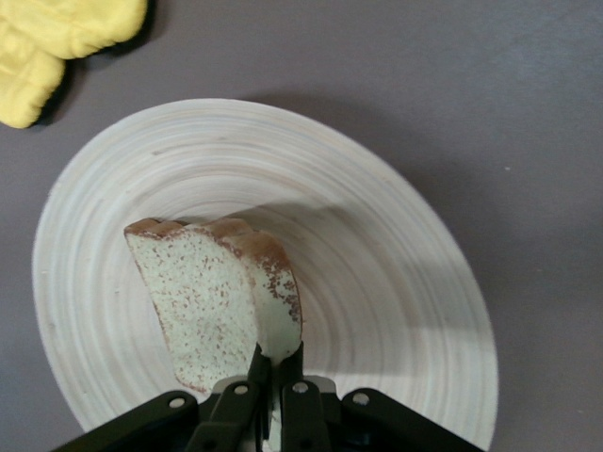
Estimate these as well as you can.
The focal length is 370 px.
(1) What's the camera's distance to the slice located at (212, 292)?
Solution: 16.7 cm
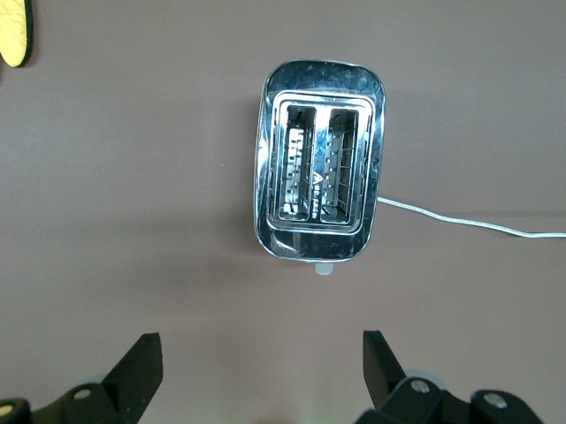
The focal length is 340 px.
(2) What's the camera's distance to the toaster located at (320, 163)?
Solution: 42.2 cm
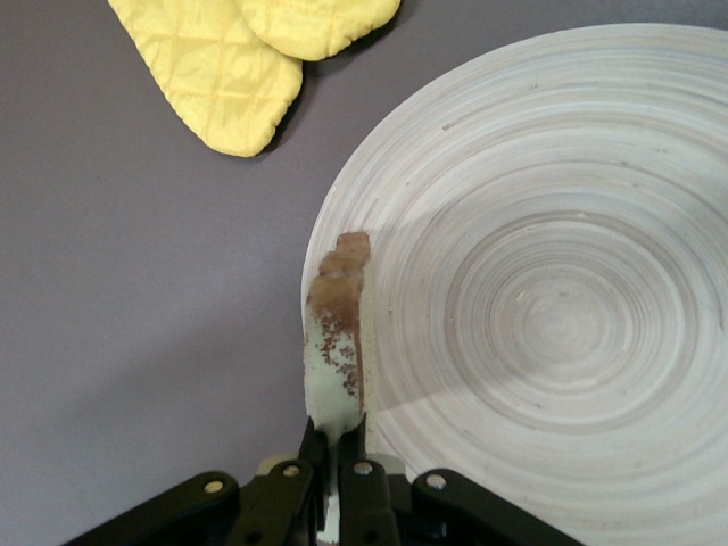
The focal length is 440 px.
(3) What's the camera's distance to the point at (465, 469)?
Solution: 28.2 cm
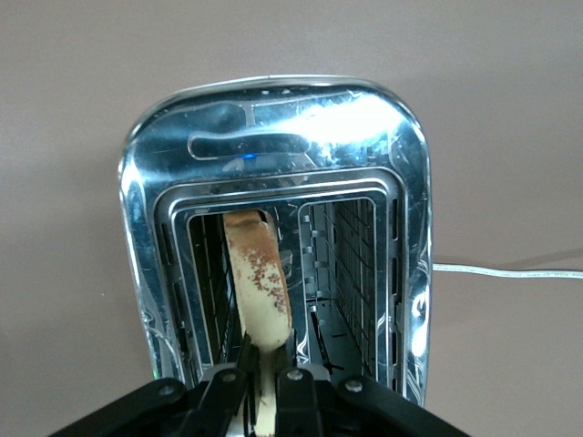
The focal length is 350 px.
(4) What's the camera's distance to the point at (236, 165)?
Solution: 15.9 cm
